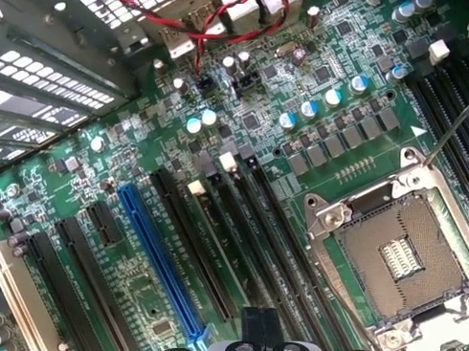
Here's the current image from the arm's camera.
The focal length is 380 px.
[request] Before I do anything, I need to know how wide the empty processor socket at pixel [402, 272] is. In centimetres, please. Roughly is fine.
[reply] 5 cm
